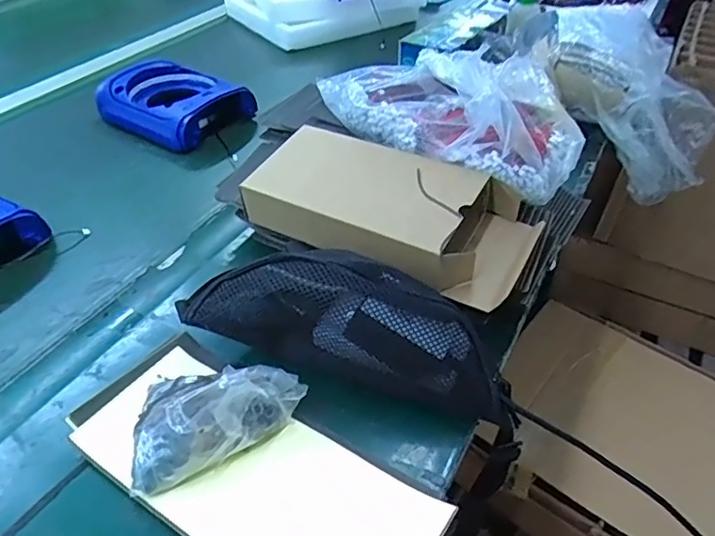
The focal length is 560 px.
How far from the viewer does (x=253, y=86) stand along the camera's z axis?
113.2 centimetres

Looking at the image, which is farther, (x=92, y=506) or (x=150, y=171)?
(x=150, y=171)

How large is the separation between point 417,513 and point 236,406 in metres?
0.158

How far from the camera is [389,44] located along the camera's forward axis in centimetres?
105.8

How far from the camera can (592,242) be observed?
1217mm

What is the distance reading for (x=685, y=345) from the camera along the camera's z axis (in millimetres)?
1275

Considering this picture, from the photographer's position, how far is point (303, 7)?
1043 mm

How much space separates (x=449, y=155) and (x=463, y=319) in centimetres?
19.8

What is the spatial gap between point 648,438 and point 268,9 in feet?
3.499

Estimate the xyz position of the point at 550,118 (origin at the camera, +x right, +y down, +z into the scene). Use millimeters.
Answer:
(203, -156, 585)

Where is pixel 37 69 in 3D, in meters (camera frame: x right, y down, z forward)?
(-0.749, -0.465, 1.305)

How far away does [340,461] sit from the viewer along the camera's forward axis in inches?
17.67

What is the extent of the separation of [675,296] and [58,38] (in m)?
1.513

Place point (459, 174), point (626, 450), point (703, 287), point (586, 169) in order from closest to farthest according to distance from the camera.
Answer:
point (459, 174), point (586, 169), point (626, 450), point (703, 287)

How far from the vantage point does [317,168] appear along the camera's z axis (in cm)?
57.7

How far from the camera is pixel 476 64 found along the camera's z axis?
0.545 meters

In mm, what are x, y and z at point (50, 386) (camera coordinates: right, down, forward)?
(-284, 110, 515)

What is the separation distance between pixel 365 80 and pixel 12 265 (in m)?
0.471

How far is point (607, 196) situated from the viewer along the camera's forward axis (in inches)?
42.49

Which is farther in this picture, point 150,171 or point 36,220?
point 150,171

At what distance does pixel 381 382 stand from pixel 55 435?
0.923 feet

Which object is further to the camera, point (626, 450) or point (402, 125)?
point (626, 450)

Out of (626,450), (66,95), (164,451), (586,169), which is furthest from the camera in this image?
(626,450)
